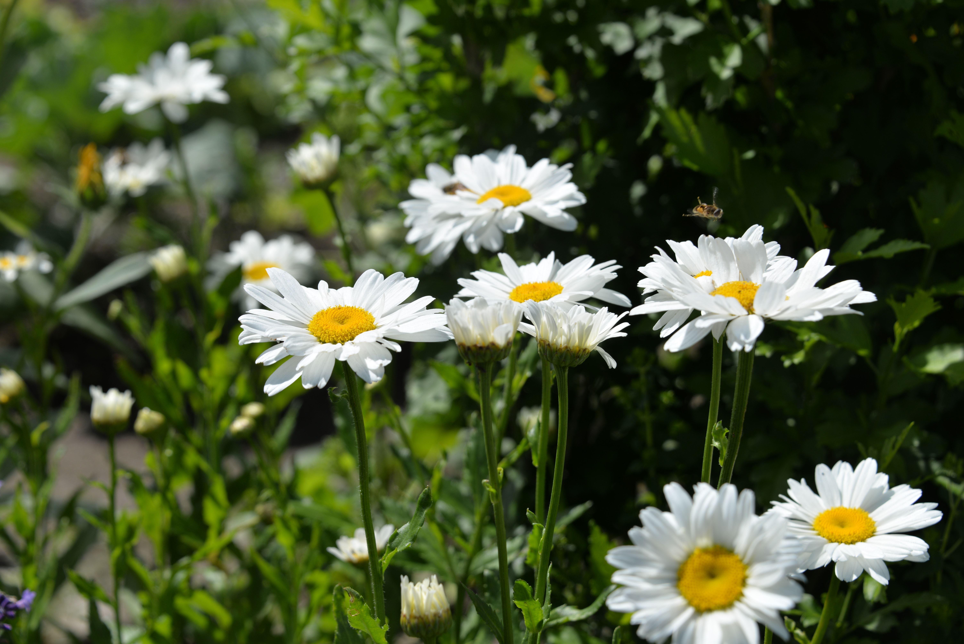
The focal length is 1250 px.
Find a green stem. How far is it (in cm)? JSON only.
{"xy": [364, 494], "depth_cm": 52.7}
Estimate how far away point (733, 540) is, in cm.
45.5
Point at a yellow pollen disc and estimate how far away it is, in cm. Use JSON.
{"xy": [711, 578], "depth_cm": 44.9}
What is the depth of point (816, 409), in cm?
70.6
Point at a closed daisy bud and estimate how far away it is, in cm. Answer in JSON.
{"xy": [483, 329], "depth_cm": 49.5}
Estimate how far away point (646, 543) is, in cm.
45.2
